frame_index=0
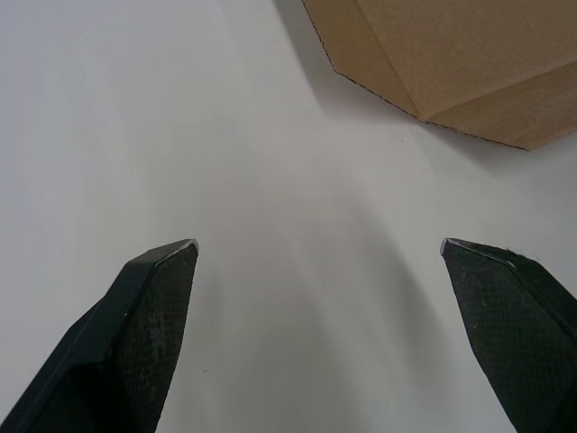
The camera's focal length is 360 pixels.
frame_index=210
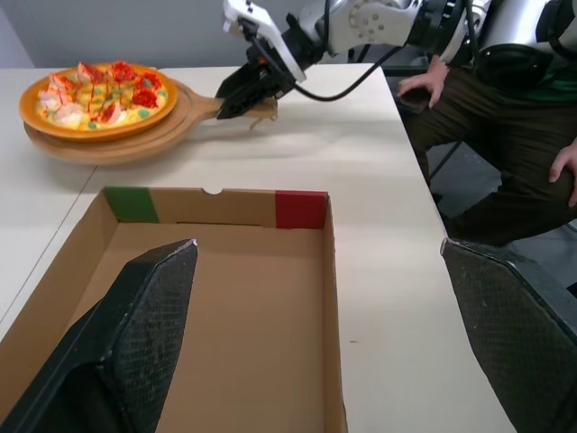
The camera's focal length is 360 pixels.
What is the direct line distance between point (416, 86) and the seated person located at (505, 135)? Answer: approx 28.0 cm
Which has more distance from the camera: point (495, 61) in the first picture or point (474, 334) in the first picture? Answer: Point (495, 61) in the first picture is deeper.
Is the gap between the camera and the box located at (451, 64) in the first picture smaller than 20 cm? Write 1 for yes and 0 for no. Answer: 1
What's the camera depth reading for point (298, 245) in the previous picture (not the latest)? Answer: That's 14.5 cm.
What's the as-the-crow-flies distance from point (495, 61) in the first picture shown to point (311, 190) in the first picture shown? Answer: It comes to 9.9 cm.
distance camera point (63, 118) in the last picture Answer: About 36.0 cm from the camera.
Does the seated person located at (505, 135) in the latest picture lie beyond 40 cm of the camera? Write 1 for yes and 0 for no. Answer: 1
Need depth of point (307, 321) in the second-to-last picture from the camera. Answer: Maybe 13.5 cm.
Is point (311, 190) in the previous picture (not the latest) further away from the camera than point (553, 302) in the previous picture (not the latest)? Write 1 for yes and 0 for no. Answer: 1
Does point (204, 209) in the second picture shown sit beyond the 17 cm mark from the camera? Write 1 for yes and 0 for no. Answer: 1
